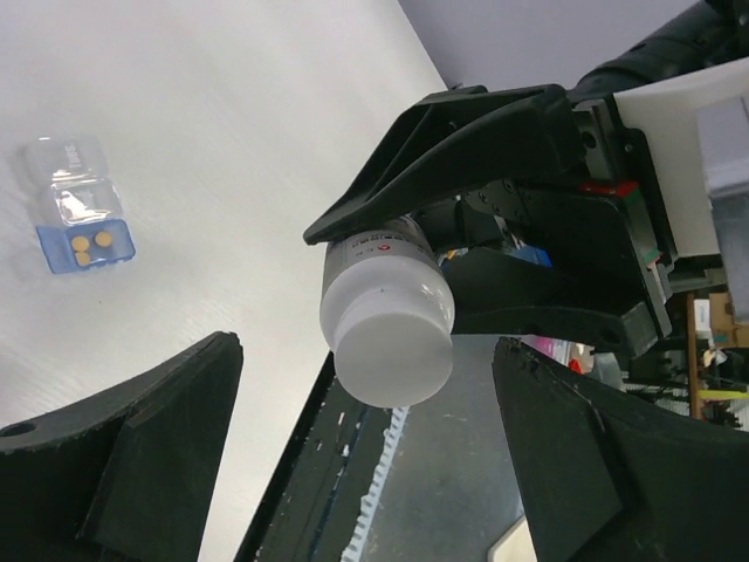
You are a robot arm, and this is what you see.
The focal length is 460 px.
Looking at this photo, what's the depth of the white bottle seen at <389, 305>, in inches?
About 5.6 inches.
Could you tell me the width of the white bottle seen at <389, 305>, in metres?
About 0.048 metres.
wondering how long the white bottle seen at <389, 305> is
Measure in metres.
About 0.068 metres.
